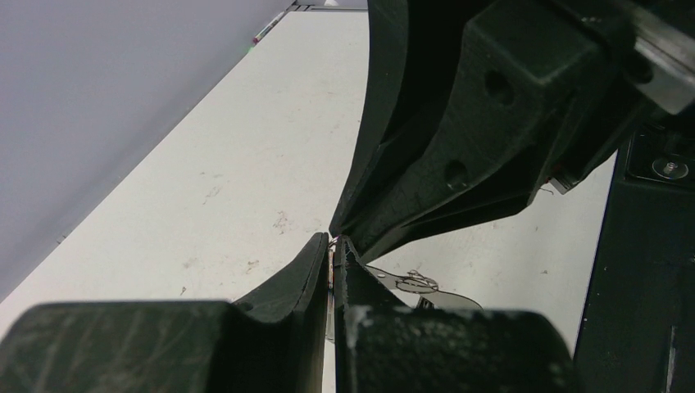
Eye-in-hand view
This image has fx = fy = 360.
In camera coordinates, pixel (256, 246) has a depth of 46.6 cm.
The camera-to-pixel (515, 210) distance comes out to 14.2 cm.
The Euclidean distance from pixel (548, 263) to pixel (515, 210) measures 26.4 cm.
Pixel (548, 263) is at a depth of 35.9 cm.
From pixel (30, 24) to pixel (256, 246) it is 45.5 cm.
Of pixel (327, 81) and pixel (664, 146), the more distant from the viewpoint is pixel (327, 81).
